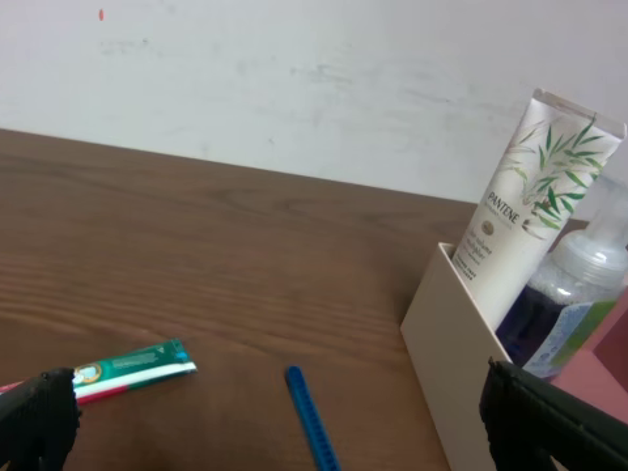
Compared with the jaws, the tube at pixel (x=565, y=139) is off to the right.
In the pointing direction, the distance still to close between the jaws and the bottle at pixel (x=563, y=305) is 0.161 metres.
Along where the gripper points, the separation between its tips and the tube at pixel (x=565, y=139) is 0.165 metres.
In the photo, the bottle at pixel (x=563, y=305) is found to the right of the gripper.
